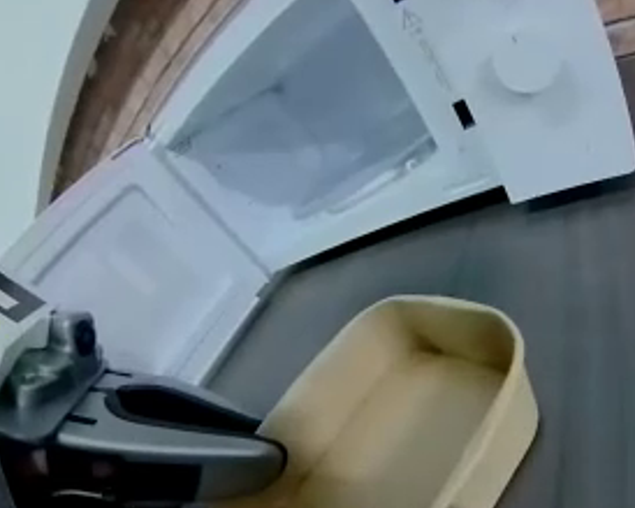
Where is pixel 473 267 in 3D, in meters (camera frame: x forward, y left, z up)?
(0.236, -0.111, -0.007)

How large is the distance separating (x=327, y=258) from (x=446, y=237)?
7.05 inches

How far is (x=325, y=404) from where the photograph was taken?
17.0 cm

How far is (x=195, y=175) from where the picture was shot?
449 mm

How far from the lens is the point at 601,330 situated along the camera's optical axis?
0.13 meters

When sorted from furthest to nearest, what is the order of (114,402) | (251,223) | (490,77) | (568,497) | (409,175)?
(251,223) > (409,175) > (490,77) > (114,402) > (568,497)

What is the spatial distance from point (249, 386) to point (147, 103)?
3.066ft

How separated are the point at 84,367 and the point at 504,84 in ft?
0.93

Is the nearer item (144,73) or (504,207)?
(504,207)

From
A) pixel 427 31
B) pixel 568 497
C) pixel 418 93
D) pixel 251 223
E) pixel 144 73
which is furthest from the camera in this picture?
pixel 144 73

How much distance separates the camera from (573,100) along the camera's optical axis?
6.93 inches

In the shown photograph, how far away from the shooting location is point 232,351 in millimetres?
417

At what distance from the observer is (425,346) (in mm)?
175

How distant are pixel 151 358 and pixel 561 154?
425 mm

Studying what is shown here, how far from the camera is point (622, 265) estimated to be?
0.484ft

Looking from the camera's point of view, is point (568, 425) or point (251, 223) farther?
point (251, 223)

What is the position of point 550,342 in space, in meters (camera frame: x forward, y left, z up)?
(0.145, -0.115, -0.040)

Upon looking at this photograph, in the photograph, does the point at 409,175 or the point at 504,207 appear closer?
the point at 504,207

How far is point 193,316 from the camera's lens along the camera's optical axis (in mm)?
415

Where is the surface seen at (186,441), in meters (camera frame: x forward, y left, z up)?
(0.138, 0.060, -0.077)

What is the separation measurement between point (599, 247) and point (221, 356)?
1.311 feet

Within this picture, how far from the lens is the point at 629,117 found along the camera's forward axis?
0.16 metres

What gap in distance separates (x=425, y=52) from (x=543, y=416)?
24.8 centimetres
